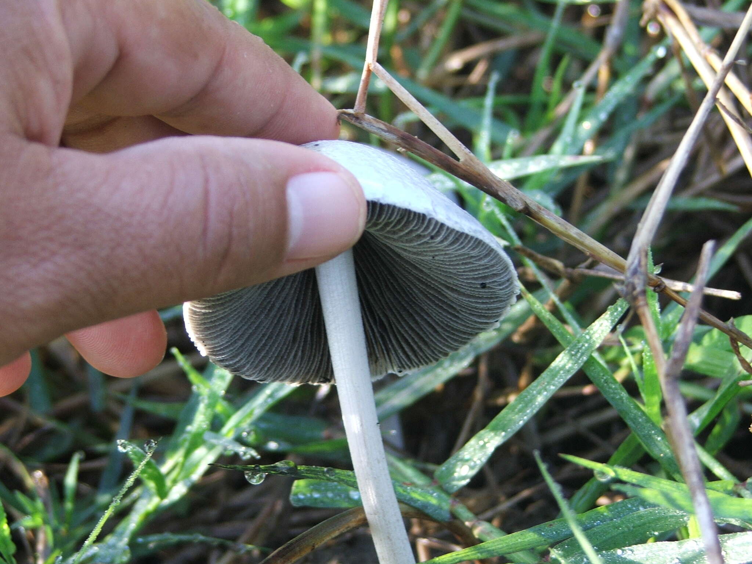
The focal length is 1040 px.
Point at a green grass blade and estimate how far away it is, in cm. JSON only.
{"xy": [346, 478], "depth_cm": 16.5}
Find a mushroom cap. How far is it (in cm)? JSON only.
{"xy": [393, 276], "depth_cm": 18.1}
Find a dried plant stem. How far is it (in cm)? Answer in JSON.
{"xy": [614, 274], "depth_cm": 17.6}
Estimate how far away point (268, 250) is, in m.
0.15
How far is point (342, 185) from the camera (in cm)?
14.3
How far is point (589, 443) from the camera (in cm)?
21.3
